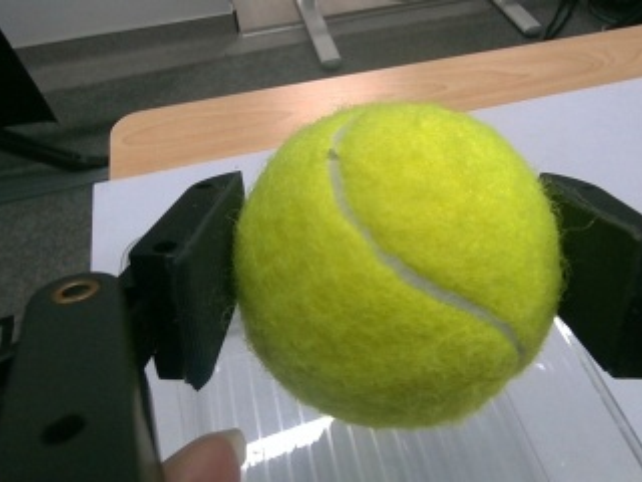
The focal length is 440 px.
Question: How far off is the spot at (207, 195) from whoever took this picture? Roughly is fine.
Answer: 0.10 meters

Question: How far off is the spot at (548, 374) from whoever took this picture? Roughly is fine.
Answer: 0.22 meters

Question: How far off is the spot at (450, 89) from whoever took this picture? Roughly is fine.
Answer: 0.39 meters

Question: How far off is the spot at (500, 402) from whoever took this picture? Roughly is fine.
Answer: 0.21 meters

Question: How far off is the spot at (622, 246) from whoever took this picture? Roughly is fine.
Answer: 0.08 meters

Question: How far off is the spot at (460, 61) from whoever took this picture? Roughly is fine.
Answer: 0.42 meters

